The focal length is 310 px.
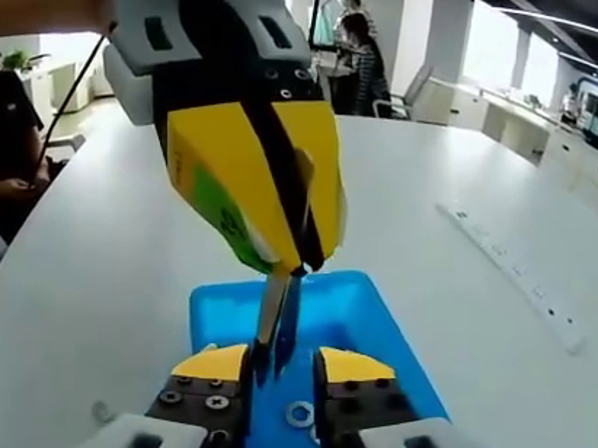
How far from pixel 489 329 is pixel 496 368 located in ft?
0.149

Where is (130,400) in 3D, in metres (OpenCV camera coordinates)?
(-0.109, 0.118, 0.155)

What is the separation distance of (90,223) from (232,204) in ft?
1.032

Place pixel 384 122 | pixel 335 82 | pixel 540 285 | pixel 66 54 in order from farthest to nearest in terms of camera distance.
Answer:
pixel 66 54 > pixel 335 82 > pixel 384 122 > pixel 540 285

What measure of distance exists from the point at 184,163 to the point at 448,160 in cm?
65.1

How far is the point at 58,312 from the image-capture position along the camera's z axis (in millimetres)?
193

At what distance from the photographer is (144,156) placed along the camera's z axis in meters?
0.450

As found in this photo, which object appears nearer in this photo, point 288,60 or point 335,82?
point 288,60

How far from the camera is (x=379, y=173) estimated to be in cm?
49.1

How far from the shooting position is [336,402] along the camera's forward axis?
0.254 feet

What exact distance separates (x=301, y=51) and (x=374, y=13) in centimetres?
457.4

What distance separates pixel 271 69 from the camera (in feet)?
0.308

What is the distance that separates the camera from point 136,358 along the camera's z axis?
0.599 feet

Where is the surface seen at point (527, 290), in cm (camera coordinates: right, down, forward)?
(27.3, 8.2, 28.7)

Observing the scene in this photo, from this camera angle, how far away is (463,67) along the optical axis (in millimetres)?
3696

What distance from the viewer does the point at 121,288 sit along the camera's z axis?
232 millimetres

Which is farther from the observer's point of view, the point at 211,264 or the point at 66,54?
the point at 66,54
